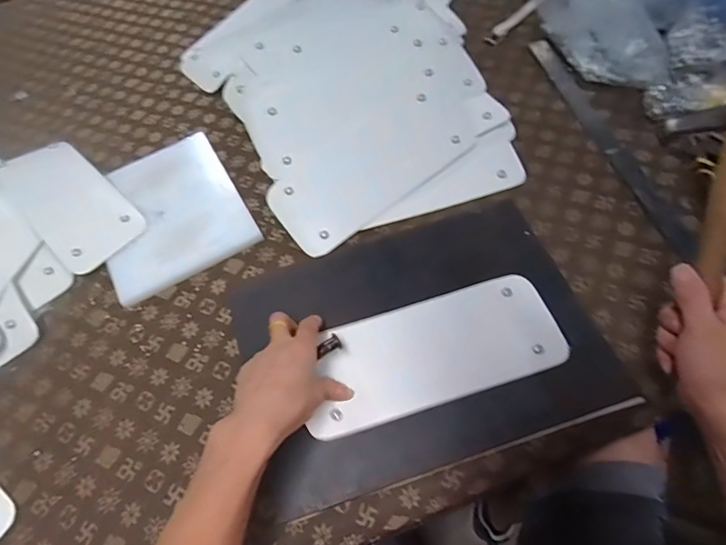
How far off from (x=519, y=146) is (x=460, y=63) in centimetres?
15.6

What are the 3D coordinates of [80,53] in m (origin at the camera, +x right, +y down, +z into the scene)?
(-0.533, -0.409, 0.870)

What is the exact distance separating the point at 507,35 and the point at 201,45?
0.534m

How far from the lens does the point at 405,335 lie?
1.741 ft

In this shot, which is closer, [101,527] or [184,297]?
[101,527]

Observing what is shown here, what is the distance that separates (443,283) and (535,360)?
139 millimetres

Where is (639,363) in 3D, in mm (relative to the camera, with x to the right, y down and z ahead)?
(304, 101, 491)

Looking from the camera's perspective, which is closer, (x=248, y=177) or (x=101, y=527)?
(x=101, y=527)

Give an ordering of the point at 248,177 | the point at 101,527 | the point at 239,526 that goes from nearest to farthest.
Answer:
1. the point at 239,526
2. the point at 101,527
3. the point at 248,177

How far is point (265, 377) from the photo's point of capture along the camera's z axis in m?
0.398

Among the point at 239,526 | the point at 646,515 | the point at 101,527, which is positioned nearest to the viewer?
the point at 239,526

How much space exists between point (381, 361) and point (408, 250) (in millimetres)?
154

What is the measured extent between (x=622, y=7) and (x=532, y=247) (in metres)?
0.369

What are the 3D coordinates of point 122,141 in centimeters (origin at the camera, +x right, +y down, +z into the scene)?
(-39.1, -21.0, 73.8)

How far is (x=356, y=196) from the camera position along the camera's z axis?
2.054 ft

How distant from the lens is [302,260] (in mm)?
599

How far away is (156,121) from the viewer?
0.764m

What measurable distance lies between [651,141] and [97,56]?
94.9 cm

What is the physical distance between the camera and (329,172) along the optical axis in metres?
0.635

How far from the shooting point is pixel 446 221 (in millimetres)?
587

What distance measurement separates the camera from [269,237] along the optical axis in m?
0.618

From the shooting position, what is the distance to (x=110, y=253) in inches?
23.89

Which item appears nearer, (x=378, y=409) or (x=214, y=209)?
(x=378, y=409)
